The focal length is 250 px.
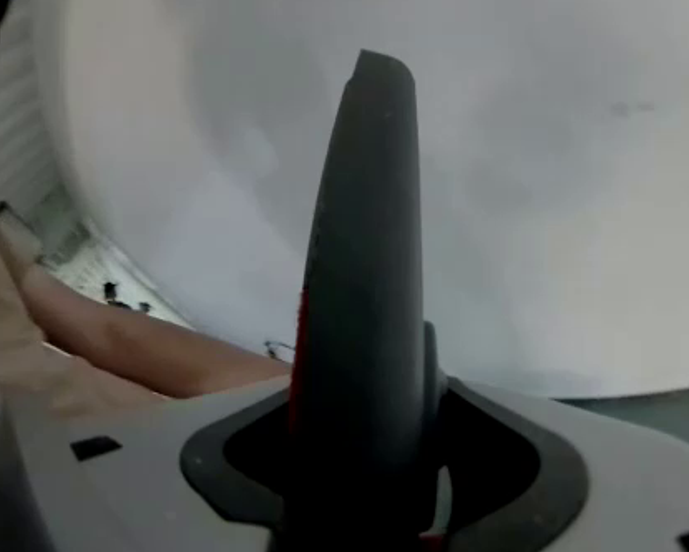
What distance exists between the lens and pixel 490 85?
8.72 inches

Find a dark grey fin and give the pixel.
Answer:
(364, 318)

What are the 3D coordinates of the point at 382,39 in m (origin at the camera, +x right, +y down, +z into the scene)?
(0.036, -0.298, 0.237)

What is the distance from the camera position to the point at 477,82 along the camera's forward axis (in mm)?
226

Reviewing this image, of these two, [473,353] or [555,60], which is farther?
[473,353]

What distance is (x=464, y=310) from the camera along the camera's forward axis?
0.577 meters

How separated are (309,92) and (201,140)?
1.157ft

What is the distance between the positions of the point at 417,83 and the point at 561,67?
182mm

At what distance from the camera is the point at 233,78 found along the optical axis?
372 mm

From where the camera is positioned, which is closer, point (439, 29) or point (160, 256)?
point (439, 29)

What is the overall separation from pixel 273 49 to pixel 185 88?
27.5 centimetres

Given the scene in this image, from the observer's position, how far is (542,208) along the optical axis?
301 millimetres

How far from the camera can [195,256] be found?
1.122m

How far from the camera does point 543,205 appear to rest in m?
0.295

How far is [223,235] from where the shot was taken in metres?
0.844

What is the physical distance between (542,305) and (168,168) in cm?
110.7

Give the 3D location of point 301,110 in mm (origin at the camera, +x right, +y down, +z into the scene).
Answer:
(-80, -272, 371)

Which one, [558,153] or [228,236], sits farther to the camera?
[228,236]
